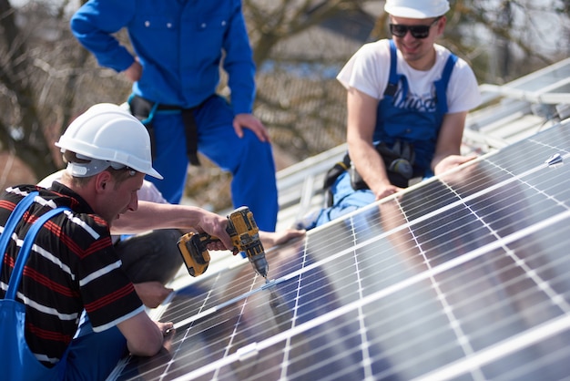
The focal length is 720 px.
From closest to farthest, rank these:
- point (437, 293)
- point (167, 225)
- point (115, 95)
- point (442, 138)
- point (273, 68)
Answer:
point (437, 293) < point (167, 225) < point (442, 138) < point (115, 95) < point (273, 68)

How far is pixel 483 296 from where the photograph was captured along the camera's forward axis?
2.30 m

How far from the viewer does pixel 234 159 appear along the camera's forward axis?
541 centimetres

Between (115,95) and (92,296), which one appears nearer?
(92,296)

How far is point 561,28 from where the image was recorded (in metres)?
10.0

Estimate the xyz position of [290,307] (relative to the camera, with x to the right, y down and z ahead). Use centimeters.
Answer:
(2, 50, 306)

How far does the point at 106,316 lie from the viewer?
285 cm

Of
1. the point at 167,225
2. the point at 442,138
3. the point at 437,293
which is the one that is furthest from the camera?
the point at 442,138

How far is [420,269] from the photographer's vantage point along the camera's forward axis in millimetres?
2818

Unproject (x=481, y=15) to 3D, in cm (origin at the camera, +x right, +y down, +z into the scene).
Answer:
(313, -278, 1141)

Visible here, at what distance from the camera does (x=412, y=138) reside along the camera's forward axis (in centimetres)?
520

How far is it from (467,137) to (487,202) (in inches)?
118

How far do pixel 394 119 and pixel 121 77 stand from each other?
8.01 metres

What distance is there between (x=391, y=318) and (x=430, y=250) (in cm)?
60

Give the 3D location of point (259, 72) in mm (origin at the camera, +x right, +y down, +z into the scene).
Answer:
(-527, -2393, 14531)

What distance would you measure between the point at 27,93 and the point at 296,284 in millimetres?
7483

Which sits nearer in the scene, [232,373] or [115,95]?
[232,373]

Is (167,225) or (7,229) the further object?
(167,225)

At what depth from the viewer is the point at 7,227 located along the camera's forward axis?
2.90 meters

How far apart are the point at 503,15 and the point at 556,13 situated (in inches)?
58.8

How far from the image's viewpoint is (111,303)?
2.84m

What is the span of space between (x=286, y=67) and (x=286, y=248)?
10975mm

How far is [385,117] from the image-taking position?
17.0ft
